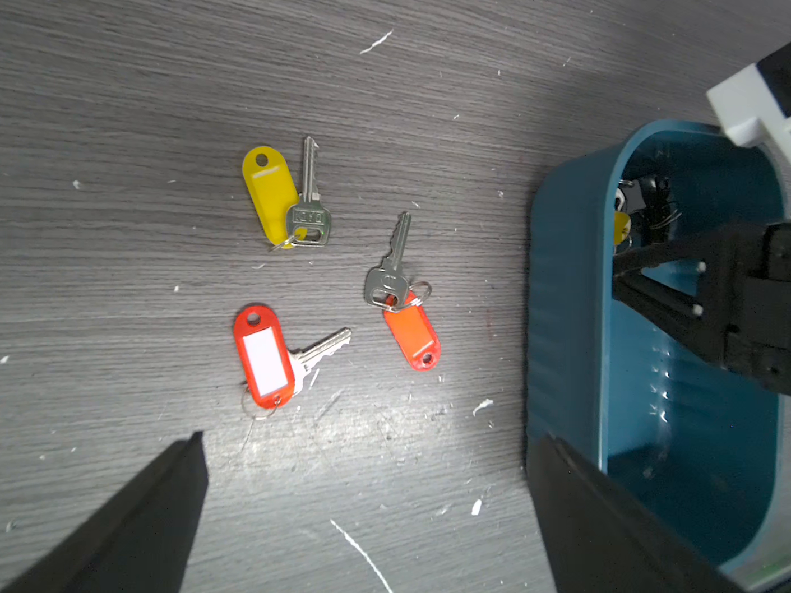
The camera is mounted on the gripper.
Input: If this photo were mirrored side-to-side, on which side of centre would the red tag at pixel (256,328) be: left or right?
Output: right
Input: Reading the picture downward from its upper edge, which comes last, the small yellow-tagged key at pixel (267,176) or the red tag at pixel (256,328)?
Output: the red tag
Input: Would turning the camera right reduce the error in centring the red tag at pixel (256,328)?
Output: no
